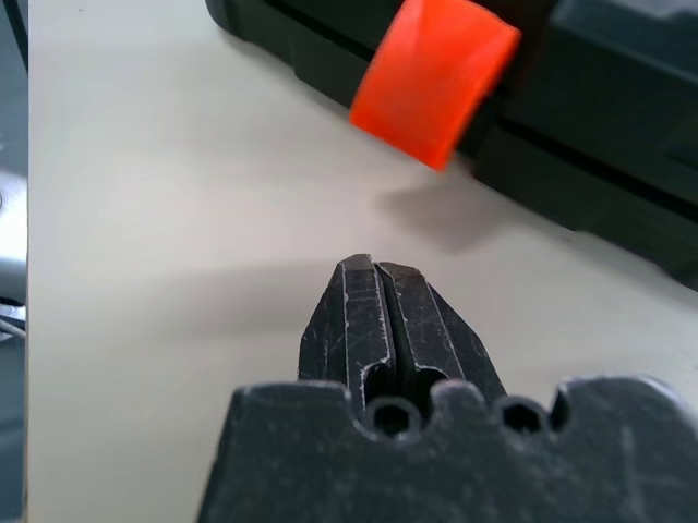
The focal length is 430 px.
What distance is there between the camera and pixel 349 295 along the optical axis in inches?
2.90

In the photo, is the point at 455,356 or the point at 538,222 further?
the point at 538,222

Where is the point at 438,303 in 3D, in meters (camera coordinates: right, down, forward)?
(0.016, 0.008, 0.074)

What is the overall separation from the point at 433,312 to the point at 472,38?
0.199 ft

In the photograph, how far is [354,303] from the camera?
72mm

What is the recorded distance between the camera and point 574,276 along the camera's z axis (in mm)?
123

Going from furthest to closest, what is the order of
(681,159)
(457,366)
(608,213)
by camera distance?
1. (608,213)
2. (681,159)
3. (457,366)

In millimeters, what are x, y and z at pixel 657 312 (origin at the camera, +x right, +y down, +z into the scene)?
(87, 16, 120)

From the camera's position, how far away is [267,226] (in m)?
0.123

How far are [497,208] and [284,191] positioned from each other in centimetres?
6.5

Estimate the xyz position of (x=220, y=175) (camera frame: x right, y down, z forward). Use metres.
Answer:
(-0.038, -0.025, 0.131)

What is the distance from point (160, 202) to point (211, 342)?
47 mm

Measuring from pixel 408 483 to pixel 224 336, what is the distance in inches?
2.88

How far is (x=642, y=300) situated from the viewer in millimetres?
121

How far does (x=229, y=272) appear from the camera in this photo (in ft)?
0.376

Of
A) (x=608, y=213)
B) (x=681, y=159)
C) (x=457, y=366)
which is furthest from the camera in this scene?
(x=608, y=213)

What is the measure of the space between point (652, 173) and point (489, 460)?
0.312 ft

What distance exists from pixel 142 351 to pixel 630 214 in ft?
0.437

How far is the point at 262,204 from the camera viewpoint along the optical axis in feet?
0.415

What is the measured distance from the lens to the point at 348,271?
81 mm

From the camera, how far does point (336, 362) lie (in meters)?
0.063

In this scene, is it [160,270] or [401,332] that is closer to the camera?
[401,332]

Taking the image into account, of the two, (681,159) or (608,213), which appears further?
(608,213)
